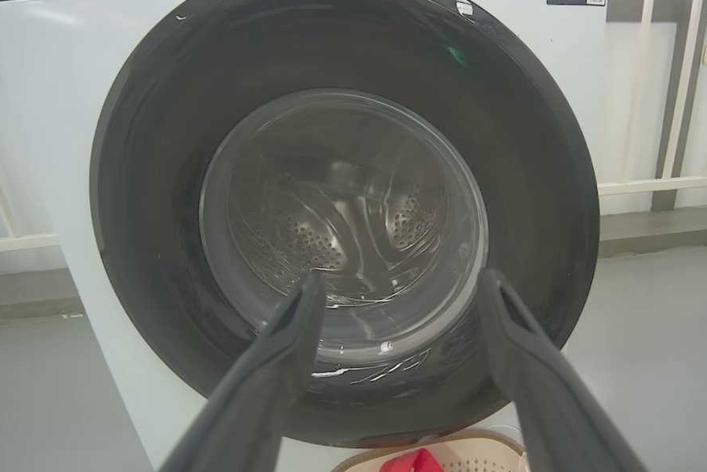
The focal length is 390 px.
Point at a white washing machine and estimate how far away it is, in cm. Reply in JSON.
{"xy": [293, 105], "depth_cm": 36.8}
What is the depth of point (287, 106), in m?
0.367
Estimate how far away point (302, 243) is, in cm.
46.9
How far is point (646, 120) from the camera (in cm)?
140.7
